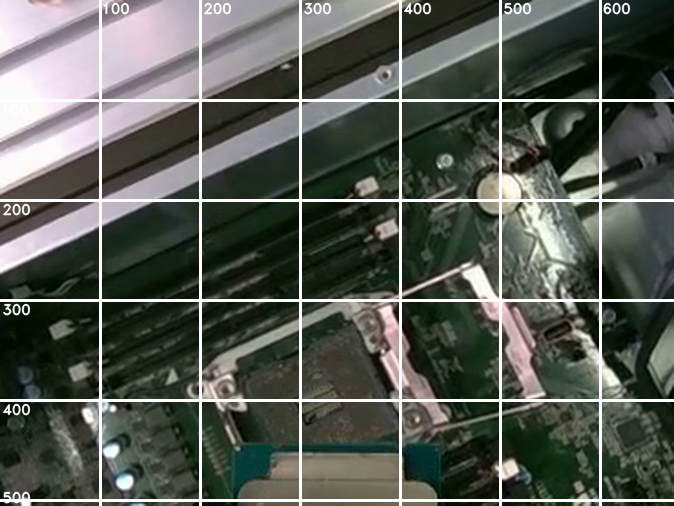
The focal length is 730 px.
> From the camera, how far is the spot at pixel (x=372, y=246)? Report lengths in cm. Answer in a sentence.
In camera coordinates, the spot at pixel (x=372, y=246) has a depth of 32.9 centimetres.
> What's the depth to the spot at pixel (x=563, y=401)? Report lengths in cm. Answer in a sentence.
The spot at pixel (x=563, y=401) is at a depth of 33.1 centimetres.
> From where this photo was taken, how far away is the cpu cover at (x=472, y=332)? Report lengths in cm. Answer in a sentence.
The scene depth at the cpu cover at (x=472, y=332) is 33.1 centimetres.
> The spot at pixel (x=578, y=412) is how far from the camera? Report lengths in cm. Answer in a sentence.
The spot at pixel (x=578, y=412) has a depth from the camera of 33.1 centimetres.
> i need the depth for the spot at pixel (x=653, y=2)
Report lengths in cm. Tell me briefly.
The depth of the spot at pixel (x=653, y=2) is 29.5 centimetres.
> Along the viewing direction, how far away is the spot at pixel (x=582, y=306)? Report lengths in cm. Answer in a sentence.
In camera coordinates, the spot at pixel (x=582, y=306) has a depth of 33.3 centimetres.
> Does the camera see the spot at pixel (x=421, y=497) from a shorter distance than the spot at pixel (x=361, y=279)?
yes
